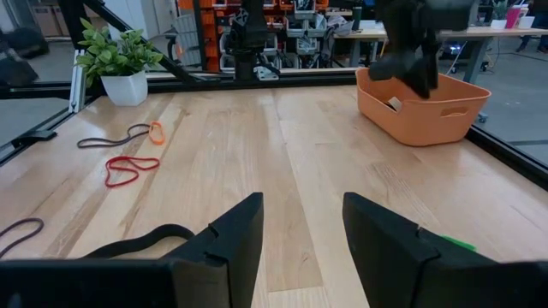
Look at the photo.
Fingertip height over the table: 14.0 centimetres
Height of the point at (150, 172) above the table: 0.0 centimetres
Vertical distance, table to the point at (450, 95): 5.2 centimetres
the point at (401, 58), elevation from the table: 13.6 centimetres
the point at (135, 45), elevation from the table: 11.9 centimetres
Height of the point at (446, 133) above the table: 2.3 centimetres
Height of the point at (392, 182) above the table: 0.0 centimetres
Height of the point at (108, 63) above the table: 9.9 centimetres
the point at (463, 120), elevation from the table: 4.3 centimetres
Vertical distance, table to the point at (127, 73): 6.8 centimetres
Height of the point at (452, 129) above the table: 2.9 centimetres
